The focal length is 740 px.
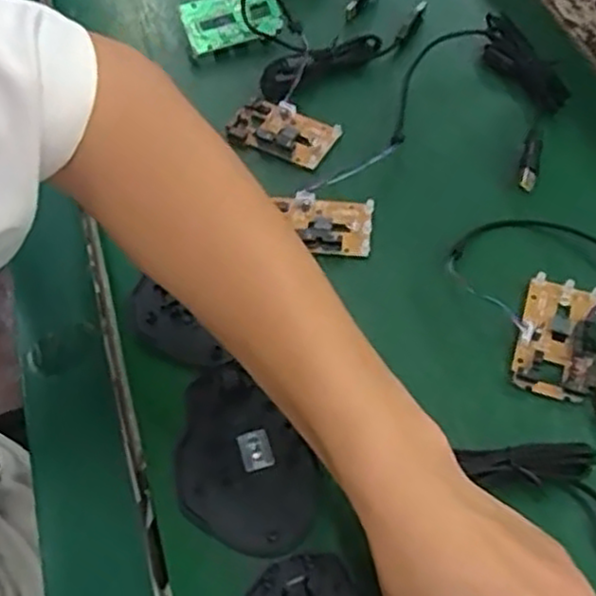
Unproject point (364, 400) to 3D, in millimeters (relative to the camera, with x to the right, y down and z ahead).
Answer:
(29, 45, 326)

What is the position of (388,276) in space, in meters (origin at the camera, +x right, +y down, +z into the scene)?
(0.058, -0.014, 0.479)

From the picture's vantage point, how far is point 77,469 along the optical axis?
406 millimetres

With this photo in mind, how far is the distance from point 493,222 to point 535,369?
0.118 metres

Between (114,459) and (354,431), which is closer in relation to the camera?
(354,431)

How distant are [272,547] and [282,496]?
2.7 centimetres

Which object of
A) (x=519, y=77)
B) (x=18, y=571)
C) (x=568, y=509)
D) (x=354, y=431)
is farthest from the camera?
(x=519, y=77)

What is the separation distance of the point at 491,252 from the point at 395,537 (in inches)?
9.17

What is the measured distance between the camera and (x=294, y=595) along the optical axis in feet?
1.198

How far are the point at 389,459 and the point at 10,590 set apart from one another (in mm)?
287

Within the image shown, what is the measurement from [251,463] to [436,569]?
0.133 meters

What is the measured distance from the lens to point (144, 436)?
42.1 centimetres

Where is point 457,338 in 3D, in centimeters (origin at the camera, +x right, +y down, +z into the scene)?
(9.8, 2.5, 45.5)

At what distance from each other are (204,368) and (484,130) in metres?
0.285

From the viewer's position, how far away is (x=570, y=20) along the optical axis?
624mm

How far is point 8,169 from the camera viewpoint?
315 millimetres

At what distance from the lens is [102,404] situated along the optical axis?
0.429 metres

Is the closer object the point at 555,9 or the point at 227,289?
the point at 227,289

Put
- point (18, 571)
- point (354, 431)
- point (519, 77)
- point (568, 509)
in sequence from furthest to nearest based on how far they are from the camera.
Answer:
point (519, 77), point (18, 571), point (568, 509), point (354, 431)

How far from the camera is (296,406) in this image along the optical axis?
334 mm

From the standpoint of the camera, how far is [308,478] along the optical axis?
15.85 inches

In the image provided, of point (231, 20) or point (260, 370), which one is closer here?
point (260, 370)

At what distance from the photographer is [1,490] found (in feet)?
1.716
